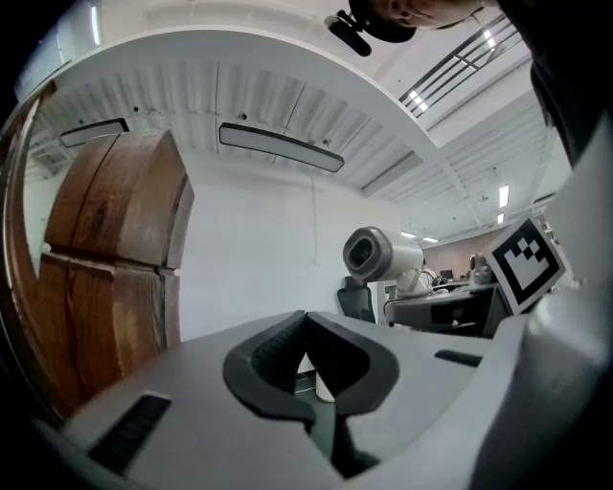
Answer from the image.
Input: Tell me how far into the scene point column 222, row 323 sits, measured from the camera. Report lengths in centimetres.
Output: 111.3 cm
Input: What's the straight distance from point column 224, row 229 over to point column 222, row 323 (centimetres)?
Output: 92.2 cm
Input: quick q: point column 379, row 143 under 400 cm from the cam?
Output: yes
